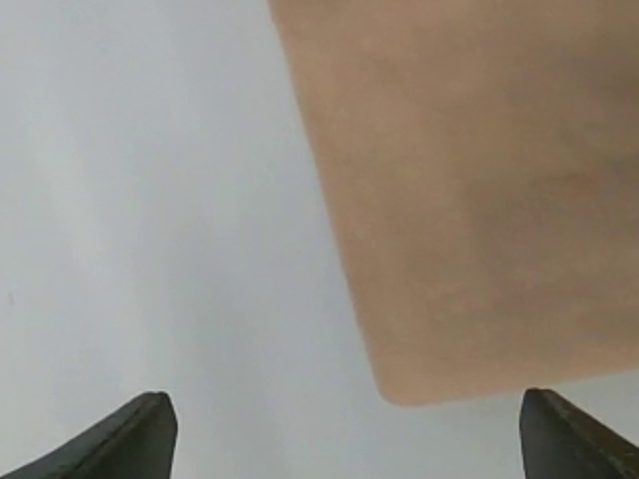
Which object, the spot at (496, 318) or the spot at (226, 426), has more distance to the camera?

the spot at (226, 426)

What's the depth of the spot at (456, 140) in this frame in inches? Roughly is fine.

about 10 in

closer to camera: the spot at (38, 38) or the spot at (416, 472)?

the spot at (416, 472)

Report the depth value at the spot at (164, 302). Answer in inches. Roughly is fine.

about 16 in

